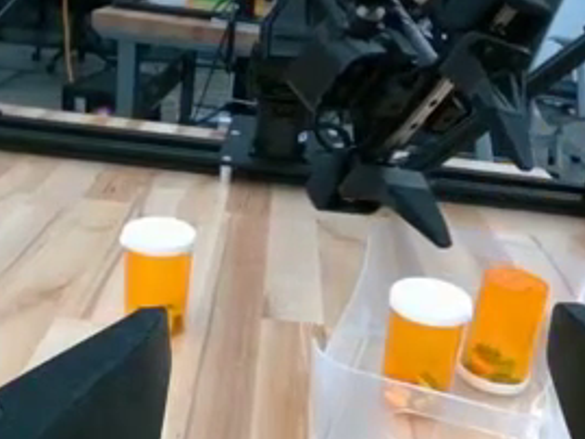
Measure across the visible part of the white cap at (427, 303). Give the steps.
Actual size ~ 4.8 cm
Endpoints: (390, 303), (473, 303)
Size in the image = 473 - 390 = 83 px
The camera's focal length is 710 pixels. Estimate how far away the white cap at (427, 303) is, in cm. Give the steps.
Distance from the camera = focal length * actual size / size in the image = 710 * 4.8 / 83 = 41.1 cm
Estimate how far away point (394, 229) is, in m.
0.690
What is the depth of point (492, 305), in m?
0.419
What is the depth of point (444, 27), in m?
0.406
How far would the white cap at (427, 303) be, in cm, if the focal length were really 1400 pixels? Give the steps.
Distance from the camera = focal length * actual size / size in the image = 1400 * 4.8 / 83 = 81.0 cm
